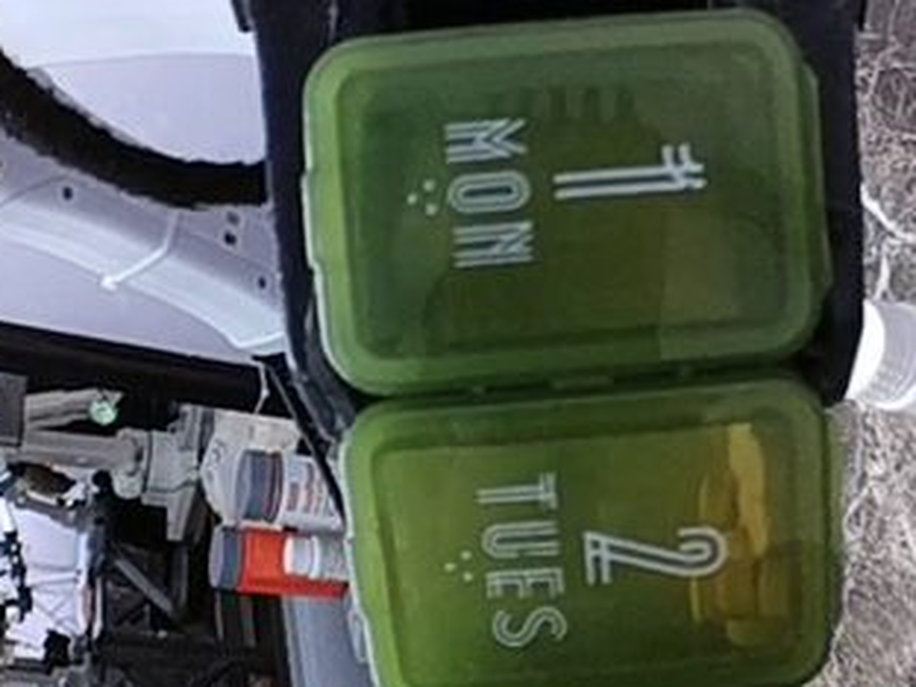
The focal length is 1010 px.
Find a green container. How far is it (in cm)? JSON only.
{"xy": [568, 201], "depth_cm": 7.8}
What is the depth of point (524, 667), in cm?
8.1
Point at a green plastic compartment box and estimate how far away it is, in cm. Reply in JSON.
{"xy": [582, 553], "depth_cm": 8.0}
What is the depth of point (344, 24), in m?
0.092
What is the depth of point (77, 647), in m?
2.988
